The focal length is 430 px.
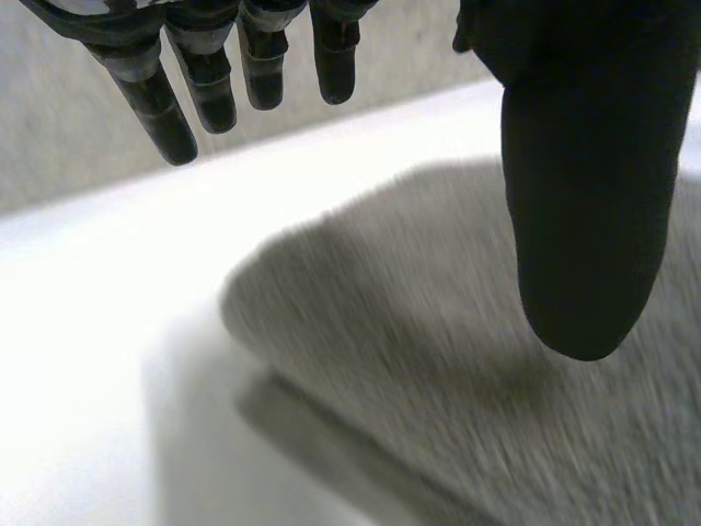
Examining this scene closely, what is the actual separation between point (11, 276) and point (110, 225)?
108 millimetres

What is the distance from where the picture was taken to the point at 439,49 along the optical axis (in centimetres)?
79.4

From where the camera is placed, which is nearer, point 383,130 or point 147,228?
point 147,228

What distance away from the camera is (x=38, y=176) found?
1.844ft

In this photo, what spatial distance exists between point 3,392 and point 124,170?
15.96 inches

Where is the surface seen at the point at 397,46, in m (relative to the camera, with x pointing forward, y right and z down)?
(0.749, 0.080, -0.386)

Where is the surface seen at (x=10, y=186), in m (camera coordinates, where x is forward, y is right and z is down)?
(0.551, -0.441, -0.103)

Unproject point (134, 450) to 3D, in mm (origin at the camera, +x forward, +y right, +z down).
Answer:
(245, -125, 106)

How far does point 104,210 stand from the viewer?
0.514m

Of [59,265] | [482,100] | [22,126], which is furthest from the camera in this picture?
[482,100]

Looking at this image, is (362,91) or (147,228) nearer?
(147,228)

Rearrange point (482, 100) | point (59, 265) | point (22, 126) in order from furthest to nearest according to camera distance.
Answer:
1. point (482, 100)
2. point (22, 126)
3. point (59, 265)

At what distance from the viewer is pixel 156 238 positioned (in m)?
0.439

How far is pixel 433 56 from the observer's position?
0.791m

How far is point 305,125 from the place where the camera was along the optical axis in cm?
71.5

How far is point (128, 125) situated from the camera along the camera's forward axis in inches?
23.28

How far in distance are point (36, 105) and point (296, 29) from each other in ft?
1.213

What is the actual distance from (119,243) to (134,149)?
232 mm

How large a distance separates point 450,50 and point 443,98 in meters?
0.119

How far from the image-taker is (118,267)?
15.68 inches

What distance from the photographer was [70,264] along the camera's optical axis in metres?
0.410

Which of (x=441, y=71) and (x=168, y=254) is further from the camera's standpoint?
(x=441, y=71)

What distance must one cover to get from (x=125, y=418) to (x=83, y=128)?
46.5cm
